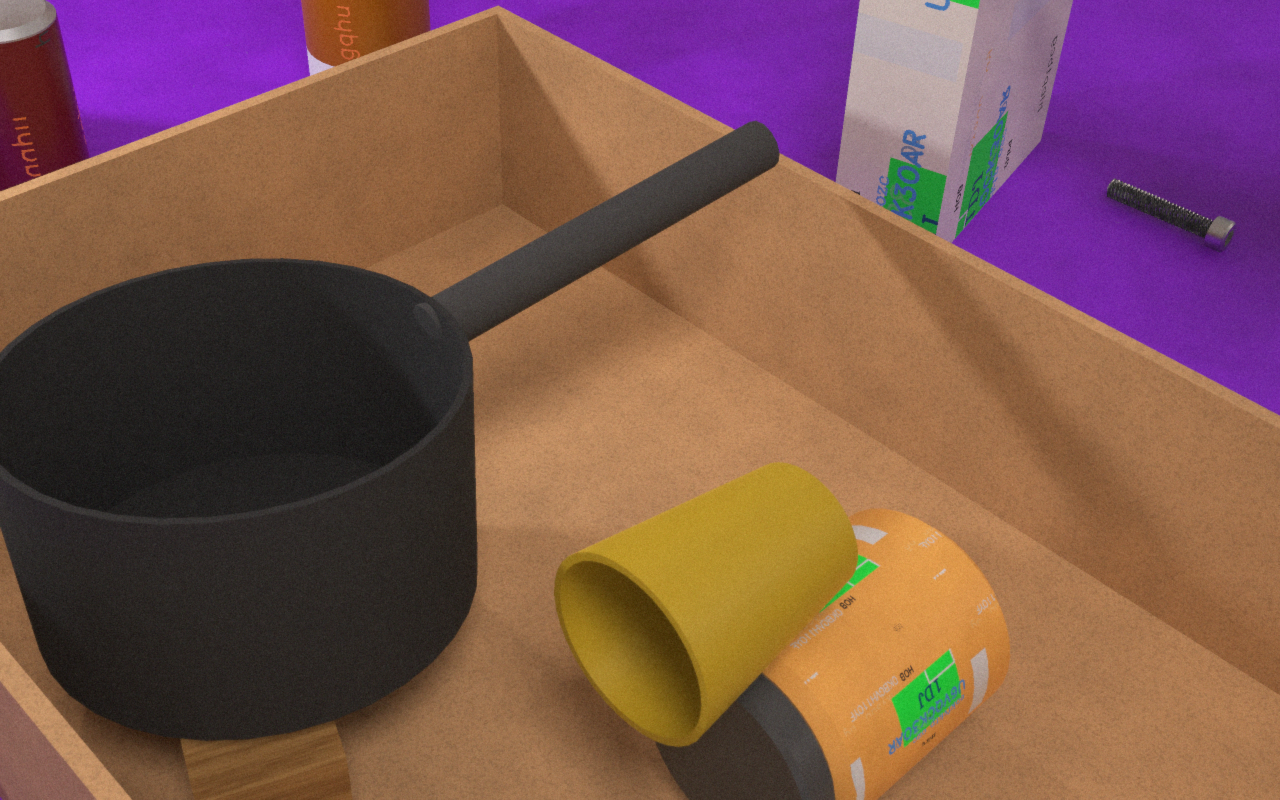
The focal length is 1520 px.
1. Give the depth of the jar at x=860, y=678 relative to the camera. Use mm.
509mm
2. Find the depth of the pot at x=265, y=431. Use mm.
640mm
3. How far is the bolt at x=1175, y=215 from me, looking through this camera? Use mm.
865mm
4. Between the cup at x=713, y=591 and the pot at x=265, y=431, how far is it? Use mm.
262mm
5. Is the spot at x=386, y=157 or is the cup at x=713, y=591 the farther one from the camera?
the spot at x=386, y=157
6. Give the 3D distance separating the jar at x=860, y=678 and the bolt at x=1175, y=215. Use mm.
469mm
